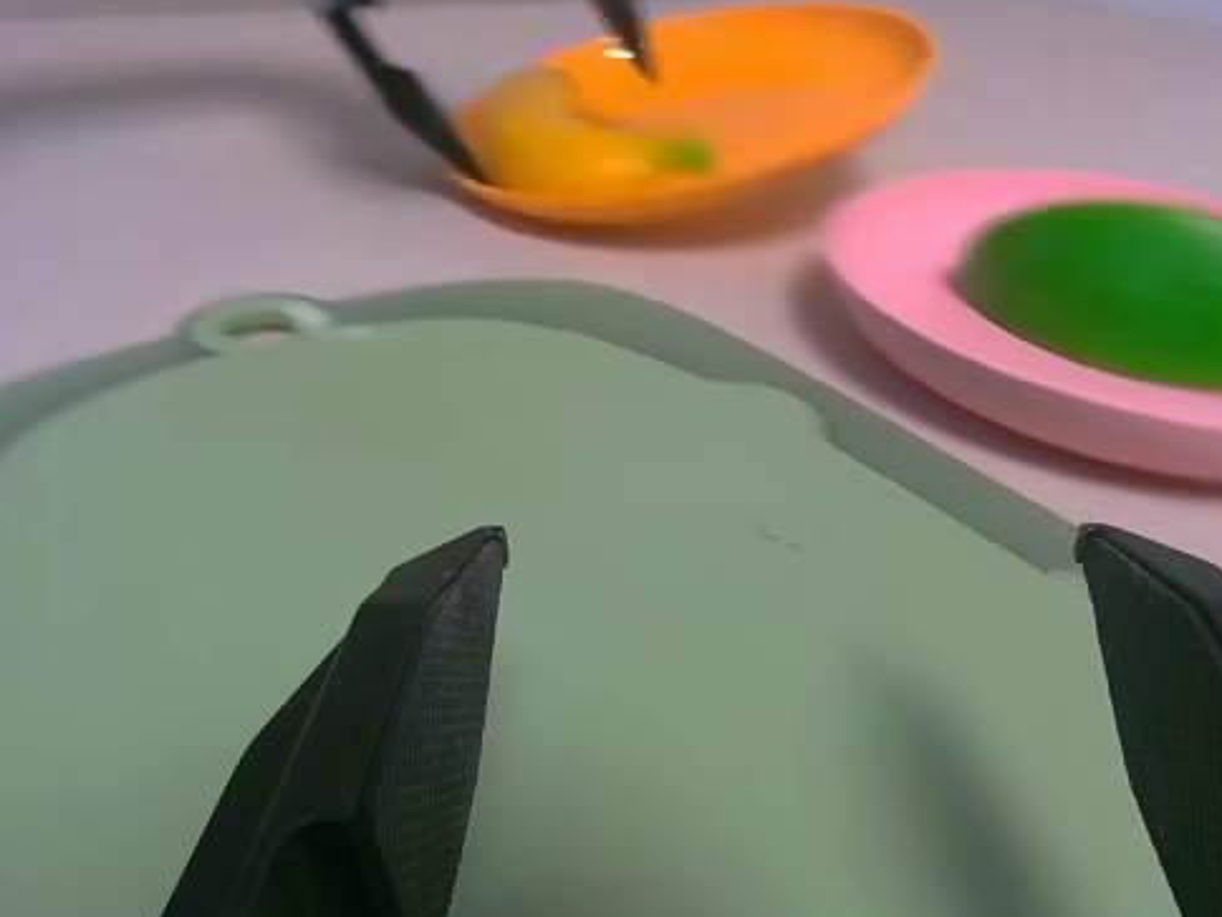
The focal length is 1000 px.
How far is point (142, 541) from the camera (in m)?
0.193
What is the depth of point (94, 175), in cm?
36.0
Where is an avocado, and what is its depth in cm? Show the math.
Position in the image: (1165, 294)
Endpoints: (1153, 380), (1182, 208)
Span in pixels = √((1182 − 1153)² + (380 − 208)²) = 174 px
Physical span ≈ 5.0 cm
Depth = focal length × physical span / span in pixels = 1000 × 5.0 / 174 = 28.7 cm
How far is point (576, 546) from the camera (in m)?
0.205
